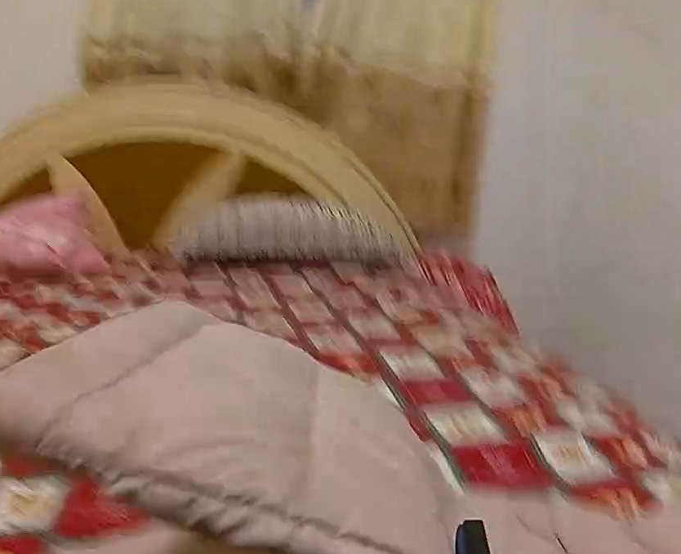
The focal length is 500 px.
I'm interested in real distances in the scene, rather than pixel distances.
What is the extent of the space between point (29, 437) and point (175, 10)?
1693mm

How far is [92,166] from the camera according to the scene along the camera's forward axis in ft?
4.618

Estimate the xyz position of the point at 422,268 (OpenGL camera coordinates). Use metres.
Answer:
(0.251, 0.028, -1.536)

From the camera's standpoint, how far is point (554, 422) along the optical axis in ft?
1.849

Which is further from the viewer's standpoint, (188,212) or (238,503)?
(188,212)

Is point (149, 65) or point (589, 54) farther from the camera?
point (589, 54)

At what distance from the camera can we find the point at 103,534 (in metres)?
0.316

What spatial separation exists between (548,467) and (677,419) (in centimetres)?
111.7

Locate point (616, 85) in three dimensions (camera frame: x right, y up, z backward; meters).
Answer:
(0.949, 0.772, -1.554)

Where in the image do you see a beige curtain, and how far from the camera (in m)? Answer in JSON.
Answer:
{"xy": [304, 6], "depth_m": 1.452}

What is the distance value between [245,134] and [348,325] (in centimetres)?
88.2

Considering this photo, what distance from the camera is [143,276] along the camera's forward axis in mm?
1133

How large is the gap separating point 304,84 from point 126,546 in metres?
1.463

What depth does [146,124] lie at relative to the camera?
4.667 ft

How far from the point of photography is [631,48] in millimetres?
1468

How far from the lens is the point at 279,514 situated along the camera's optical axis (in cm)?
7.2

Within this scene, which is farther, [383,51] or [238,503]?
[383,51]

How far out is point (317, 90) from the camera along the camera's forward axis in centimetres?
153.9
